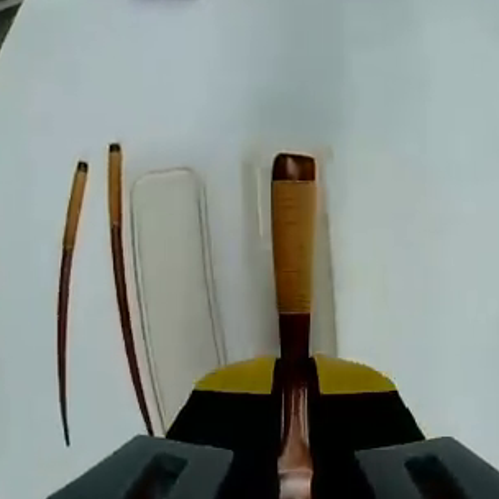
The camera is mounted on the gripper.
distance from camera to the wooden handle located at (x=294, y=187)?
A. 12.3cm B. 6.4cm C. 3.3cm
A
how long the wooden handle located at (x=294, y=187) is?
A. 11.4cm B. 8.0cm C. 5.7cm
C
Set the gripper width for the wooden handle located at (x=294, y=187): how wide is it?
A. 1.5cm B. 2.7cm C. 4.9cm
A
